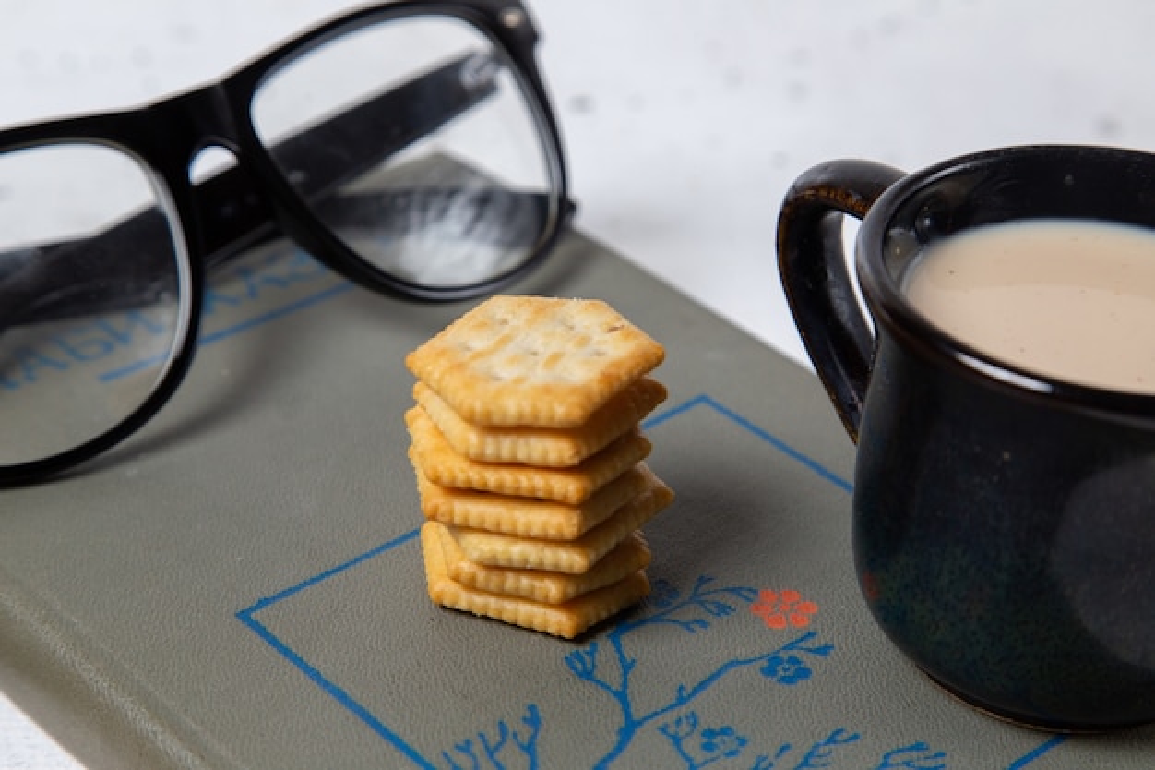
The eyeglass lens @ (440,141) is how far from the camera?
48.6 cm
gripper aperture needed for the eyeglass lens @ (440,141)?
5.5 cm
